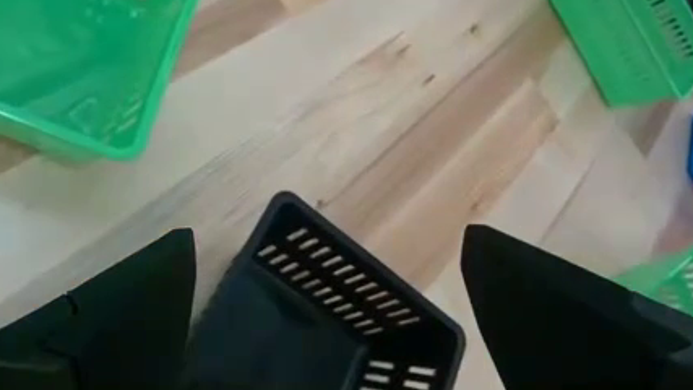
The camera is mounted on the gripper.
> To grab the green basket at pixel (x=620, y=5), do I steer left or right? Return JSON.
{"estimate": "right"}
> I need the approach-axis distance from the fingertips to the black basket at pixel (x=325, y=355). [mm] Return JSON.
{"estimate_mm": 115}
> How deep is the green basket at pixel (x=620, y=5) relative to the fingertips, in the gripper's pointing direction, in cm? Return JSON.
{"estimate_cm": 35.1}
